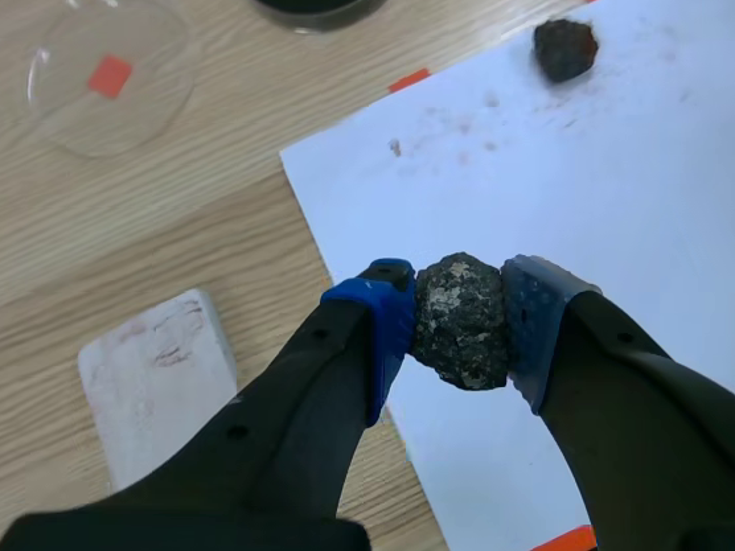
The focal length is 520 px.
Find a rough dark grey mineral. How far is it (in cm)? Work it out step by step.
Position in the image: (460, 327)
Edges: (460, 254), (460, 387)
Size in pixels = 387 - 254 = 133 px
Real size ~ 3.3 cm
Depth = focal length * real size / size in pixels = 520 * 3.3 / 133 = 12.9 cm
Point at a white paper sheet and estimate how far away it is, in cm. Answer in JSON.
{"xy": [665, 175], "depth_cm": 21.9}
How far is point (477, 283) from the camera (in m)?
0.125
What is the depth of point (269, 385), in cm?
8.5
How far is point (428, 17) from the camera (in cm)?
24.4
